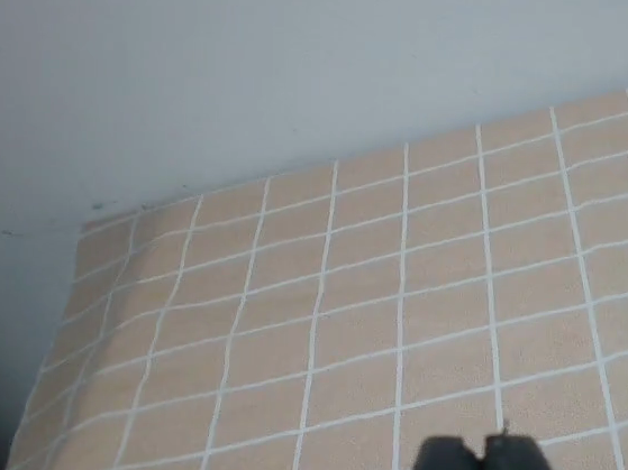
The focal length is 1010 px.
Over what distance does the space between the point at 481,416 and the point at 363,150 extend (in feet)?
0.863

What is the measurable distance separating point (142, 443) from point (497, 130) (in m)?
0.272

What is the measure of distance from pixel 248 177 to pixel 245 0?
0.120 meters

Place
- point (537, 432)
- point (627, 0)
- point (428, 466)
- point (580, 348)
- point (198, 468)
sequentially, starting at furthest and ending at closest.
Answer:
point (627, 0), point (198, 468), point (580, 348), point (537, 432), point (428, 466)

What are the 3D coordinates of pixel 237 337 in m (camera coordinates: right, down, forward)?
(-0.039, 0.053, 0.537)

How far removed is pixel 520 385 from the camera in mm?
433

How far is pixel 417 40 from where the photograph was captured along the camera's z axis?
605 millimetres

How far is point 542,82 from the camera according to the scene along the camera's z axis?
61.0 centimetres

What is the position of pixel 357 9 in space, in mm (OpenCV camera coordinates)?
(26, -132, 598)

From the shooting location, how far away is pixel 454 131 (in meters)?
0.623

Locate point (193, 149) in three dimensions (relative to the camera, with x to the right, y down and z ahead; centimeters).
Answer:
(-7.5, -5.4, 66.8)

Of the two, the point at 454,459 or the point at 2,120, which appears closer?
the point at 454,459

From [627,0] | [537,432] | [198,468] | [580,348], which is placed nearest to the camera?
[537,432]

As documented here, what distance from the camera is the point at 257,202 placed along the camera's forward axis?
2.098ft

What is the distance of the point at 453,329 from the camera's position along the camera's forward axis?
0.479m

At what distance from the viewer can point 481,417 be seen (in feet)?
1.404

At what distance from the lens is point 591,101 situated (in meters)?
0.591

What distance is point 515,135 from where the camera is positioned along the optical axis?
59.3 cm

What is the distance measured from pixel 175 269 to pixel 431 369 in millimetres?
204

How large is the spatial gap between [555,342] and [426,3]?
238mm

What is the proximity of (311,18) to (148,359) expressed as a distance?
0.716ft

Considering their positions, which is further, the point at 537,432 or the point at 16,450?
the point at 16,450

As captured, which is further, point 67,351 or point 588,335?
point 67,351
